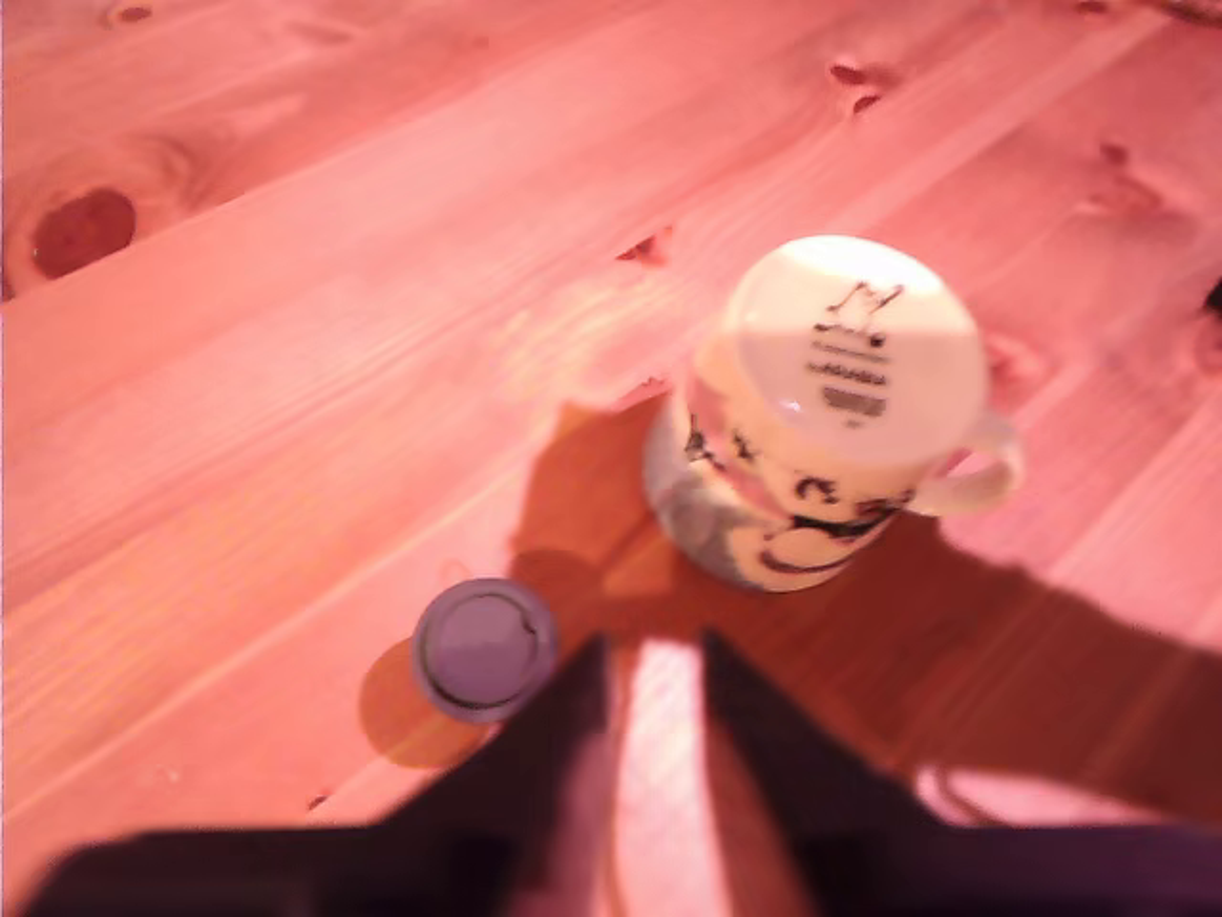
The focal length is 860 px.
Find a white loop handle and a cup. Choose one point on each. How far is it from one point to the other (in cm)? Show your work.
White loop handle: at (974, 491), depth: about 25.5 cm
Cup: at (816, 419), depth: about 21.4 cm
Gap in the image plane: about 5.8 cm
Depth gap = 25.5 - 21.4 = 4.1 cm
Total distance = sqrt(gap in the image plane^2 + depth gap^2) = sqrt(5.8^2 + 4.1^2) = 7.1 cm
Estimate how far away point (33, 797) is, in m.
0.222
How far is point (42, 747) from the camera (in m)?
0.227
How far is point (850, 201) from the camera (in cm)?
36.7
